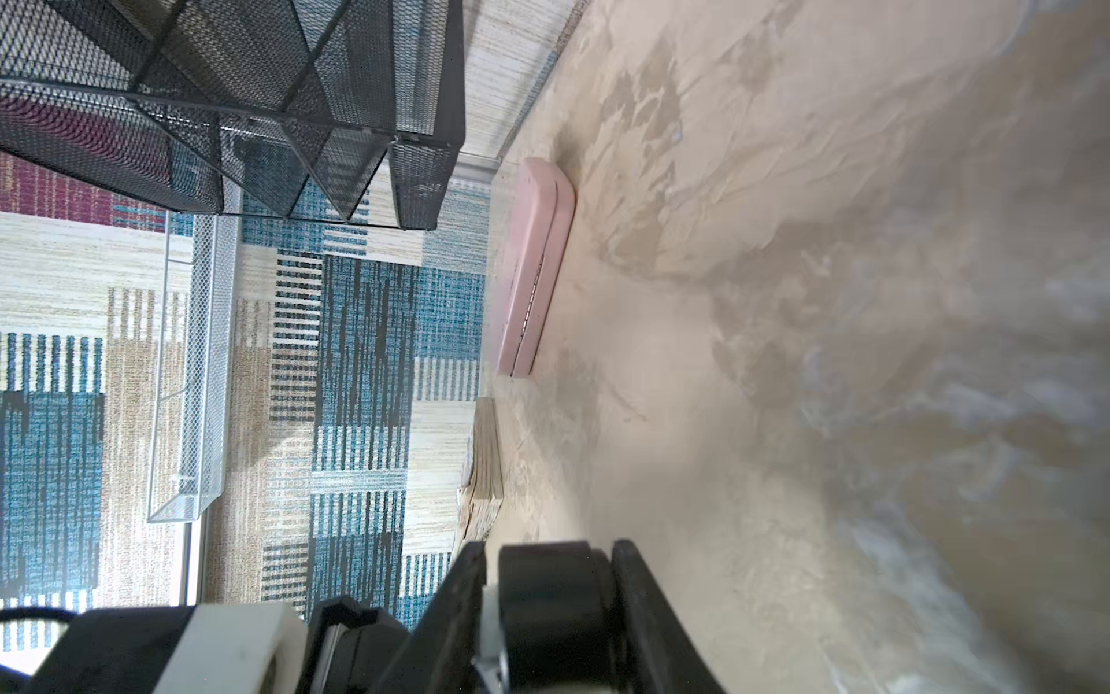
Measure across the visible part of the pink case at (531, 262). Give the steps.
Actual size ≈ 16.1 cm
Endpoints: (509, 374), (552, 164)
Apparent size = √((552 − 509)² + (374 − 164)²) = 214 px
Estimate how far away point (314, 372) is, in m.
0.61
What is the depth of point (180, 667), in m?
0.09
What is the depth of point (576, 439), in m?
0.24
